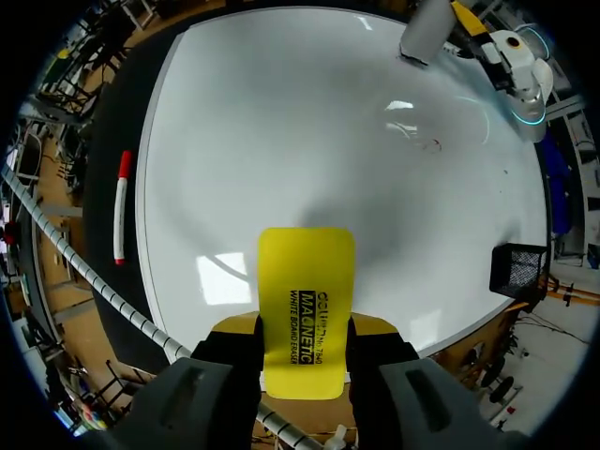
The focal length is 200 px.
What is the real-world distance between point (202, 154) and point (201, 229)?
78 millimetres

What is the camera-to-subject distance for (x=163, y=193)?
0.561ft

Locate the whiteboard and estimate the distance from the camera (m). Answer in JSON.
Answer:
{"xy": [309, 142], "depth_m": 0.181}

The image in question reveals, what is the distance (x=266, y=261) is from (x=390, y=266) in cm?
14.4

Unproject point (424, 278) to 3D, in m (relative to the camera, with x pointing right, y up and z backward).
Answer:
(0.135, -0.056, -0.189)

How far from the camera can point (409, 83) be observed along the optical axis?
18.9 centimetres

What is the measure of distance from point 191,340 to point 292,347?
16.4 cm

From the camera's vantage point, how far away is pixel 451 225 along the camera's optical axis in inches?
7.54

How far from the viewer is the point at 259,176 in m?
0.178

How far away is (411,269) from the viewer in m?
0.188

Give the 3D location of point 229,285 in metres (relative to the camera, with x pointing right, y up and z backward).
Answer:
(-0.073, -0.054, -0.176)

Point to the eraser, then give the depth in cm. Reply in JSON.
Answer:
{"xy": [304, 309], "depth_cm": 8.9}

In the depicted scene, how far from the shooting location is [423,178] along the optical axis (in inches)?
7.43

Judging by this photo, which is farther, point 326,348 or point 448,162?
point 448,162

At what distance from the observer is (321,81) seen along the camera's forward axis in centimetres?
18.2

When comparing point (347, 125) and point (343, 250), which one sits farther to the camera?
point (347, 125)

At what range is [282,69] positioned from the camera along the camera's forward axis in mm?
179

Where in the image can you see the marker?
(118, 205)

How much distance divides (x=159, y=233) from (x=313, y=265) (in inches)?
7.06
